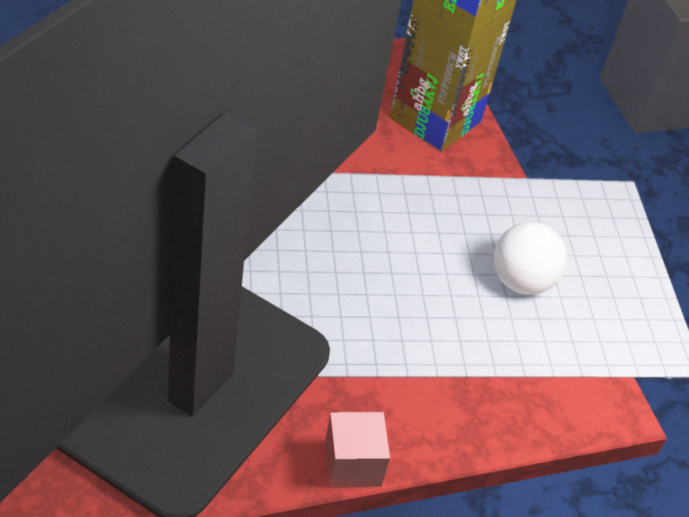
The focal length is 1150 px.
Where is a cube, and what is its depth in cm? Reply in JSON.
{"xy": [356, 450], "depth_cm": 88.1}
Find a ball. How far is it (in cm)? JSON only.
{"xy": [530, 258], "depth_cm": 101.9}
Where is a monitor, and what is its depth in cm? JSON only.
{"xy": [165, 227], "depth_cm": 77.0}
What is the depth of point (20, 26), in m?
2.467
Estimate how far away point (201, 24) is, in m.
0.679
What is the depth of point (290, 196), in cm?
94.4
